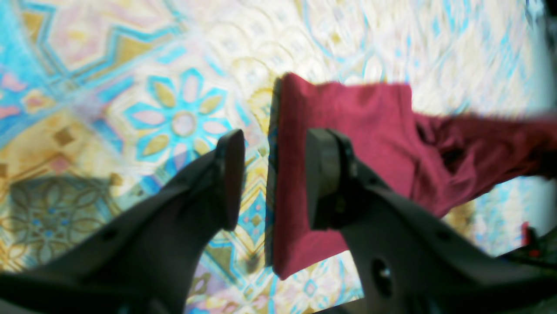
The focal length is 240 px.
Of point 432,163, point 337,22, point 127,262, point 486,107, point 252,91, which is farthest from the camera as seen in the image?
point 486,107

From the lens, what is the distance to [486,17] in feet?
1.404

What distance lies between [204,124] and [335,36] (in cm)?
15.6

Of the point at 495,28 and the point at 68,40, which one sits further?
the point at 495,28

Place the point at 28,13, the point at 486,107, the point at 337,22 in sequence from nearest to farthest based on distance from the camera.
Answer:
the point at 28,13, the point at 337,22, the point at 486,107

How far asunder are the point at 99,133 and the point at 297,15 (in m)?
0.176

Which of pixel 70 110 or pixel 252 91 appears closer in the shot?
pixel 70 110

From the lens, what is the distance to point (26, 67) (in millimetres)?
118

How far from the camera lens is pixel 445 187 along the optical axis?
309mm

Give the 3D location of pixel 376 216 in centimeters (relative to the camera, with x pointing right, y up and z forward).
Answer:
(3.0, -1.8, 7.5)

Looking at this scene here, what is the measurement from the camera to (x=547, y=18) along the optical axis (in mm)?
654

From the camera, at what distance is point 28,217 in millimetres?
119

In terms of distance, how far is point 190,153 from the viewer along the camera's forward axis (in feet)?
0.521

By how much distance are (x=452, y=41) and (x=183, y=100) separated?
0.407 m

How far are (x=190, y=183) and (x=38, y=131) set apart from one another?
106 millimetres

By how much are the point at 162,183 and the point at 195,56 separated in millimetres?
88

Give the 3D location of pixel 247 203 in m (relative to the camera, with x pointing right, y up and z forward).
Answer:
(-0.027, -0.034, 0.183)

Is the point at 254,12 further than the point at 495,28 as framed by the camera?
No

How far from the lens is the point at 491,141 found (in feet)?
1.034

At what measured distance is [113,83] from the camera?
0.449ft

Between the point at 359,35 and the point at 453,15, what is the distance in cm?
23.0

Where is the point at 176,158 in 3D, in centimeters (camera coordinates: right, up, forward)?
(-7.0, 0.1, 15.4)

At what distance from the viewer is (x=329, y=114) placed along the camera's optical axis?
20.9 cm
